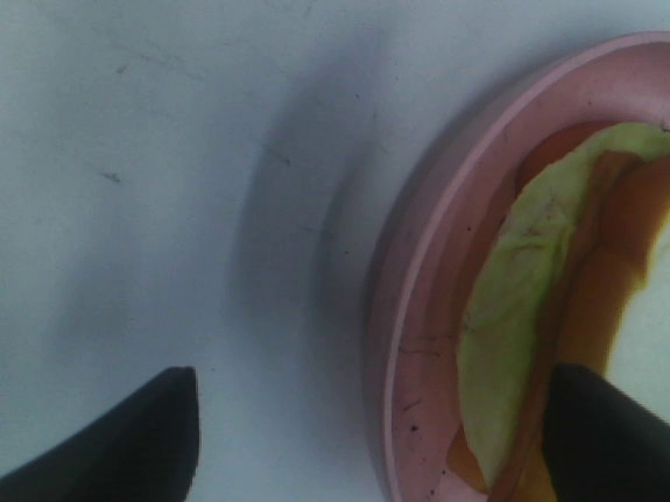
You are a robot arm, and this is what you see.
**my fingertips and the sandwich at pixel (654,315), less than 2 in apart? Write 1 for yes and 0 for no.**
0

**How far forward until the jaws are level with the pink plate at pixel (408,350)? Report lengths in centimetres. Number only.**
6.7

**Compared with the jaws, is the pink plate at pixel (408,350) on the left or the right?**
right

